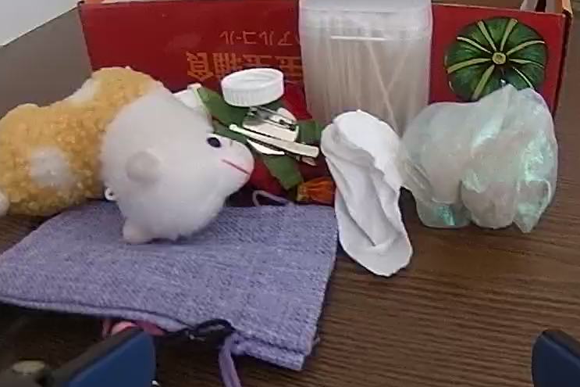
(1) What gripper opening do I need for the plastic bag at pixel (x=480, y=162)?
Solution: 6.7 cm.
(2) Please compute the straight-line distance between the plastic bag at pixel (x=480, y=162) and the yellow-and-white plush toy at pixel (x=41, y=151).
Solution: 20.1 cm.
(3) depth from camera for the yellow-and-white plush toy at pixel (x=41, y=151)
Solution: 25.2 cm.
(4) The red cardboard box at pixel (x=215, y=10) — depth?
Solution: 34.6 cm.
